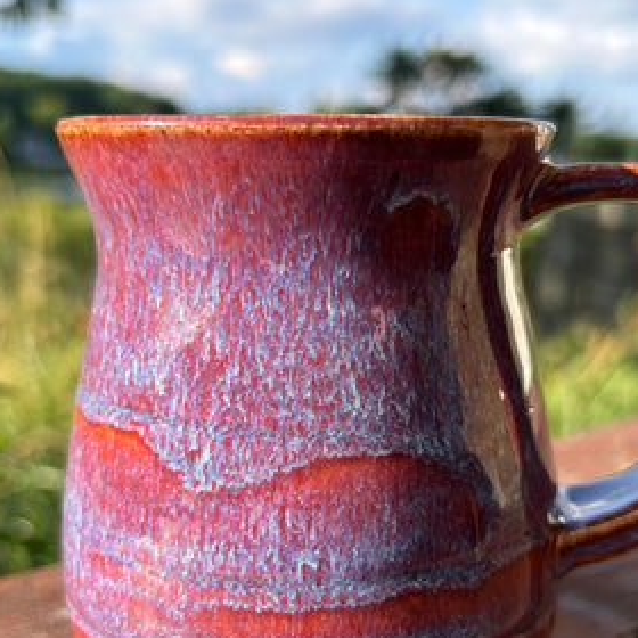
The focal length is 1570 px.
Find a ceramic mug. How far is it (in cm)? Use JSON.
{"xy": [345, 438], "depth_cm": 27.0}
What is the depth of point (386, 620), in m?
0.274
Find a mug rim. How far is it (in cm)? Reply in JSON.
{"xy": [297, 124], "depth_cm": 25.8}
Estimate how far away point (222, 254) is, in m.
0.271
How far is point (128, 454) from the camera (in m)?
0.280
